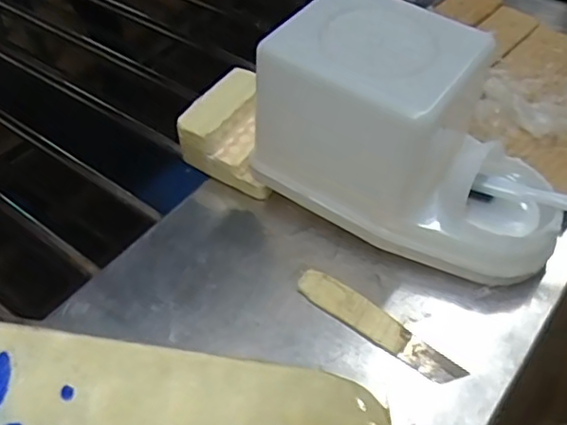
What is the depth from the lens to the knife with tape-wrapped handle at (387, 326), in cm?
34.0
